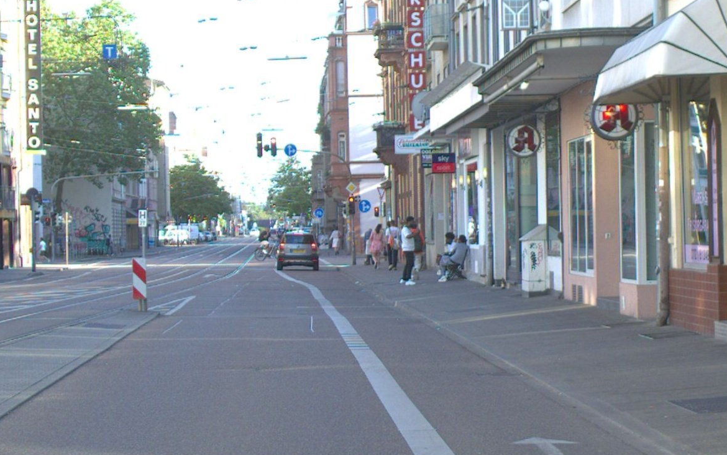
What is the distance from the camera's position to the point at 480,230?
193 feet

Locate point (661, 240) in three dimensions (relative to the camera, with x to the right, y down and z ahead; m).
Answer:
(4.09, 0.17, 29.25)

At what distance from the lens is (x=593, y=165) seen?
35.2 m

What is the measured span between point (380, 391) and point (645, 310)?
11.3 metres

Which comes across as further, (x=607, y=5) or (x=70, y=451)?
(x=607, y=5)

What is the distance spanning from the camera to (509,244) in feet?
163

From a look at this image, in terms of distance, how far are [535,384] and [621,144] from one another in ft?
42.3

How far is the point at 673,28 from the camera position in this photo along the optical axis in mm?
26829

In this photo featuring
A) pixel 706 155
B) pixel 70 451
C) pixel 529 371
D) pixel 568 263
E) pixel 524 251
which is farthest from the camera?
pixel 524 251

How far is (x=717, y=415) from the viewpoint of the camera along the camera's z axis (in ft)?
53.4

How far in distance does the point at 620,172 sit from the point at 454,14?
2872cm

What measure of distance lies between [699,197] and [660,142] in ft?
10.5

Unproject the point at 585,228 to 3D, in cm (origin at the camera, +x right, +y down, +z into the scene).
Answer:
(381, 2, 3662)

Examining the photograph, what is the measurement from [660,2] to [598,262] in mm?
7631

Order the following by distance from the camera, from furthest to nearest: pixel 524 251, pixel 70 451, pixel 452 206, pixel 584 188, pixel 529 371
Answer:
pixel 452 206
pixel 524 251
pixel 584 188
pixel 529 371
pixel 70 451

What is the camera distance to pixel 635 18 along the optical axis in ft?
101

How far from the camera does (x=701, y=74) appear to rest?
2197cm

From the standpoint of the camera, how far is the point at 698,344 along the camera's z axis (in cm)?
2377

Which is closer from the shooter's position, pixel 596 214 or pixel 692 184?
pixel 692 184

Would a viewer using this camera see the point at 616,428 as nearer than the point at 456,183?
Yes

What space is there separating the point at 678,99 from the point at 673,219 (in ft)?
10.7

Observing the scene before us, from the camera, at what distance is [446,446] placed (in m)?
14.5

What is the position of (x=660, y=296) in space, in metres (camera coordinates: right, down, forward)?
(4.07, 0.94, 29.25)
